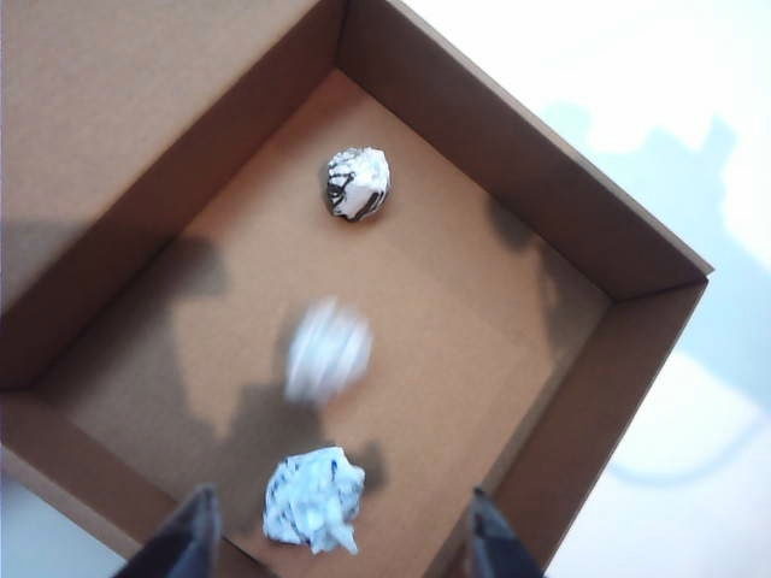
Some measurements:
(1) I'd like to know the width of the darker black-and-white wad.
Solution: 1 inch.
